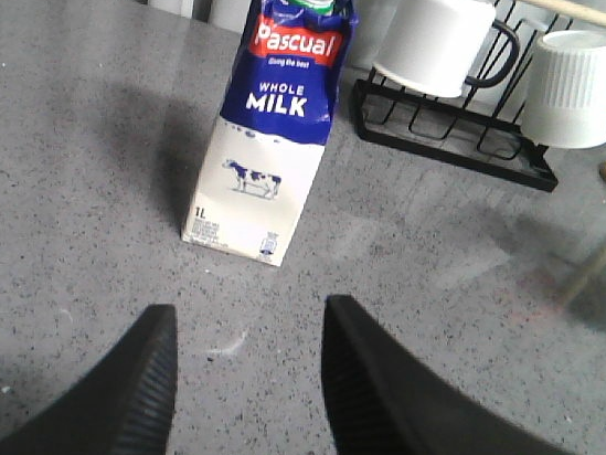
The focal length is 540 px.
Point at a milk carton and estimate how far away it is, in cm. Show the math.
Pixel: (273, 122)
Endpoints: (228, 87), (332, 118)
Size in pixels = √((332 − 228)² + (118 − 87)²) = 109 px
Real size ≈ 6.3 cm
Depth = focal length × real size ÷ size in pixels = 540 × 6.3 ÷ 109 = 31.2 cm
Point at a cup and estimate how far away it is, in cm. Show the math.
Pixel: (443, 22)
Endpoints: (392, 20), (510, 70)
Size in pixels = √((510 − 392)² + (70 − 20)²) = 128 px
Real size ≈ 12.1 cm
Depth = focal length × real size ÷ size in pixels = 540 × 12.1 ÷ 128 = 51.0 cm
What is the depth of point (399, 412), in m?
0.07
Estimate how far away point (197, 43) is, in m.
0.65
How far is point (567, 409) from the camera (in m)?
0.36
